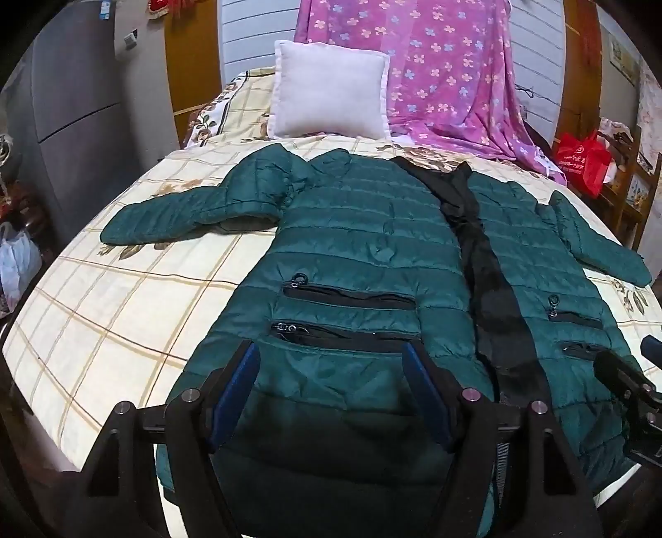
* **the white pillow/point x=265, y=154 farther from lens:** The white pillow.
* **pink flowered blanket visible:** Yes.
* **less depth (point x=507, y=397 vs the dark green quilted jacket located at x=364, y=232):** Point x=507, y=397.
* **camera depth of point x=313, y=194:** 33.0 centimeters.
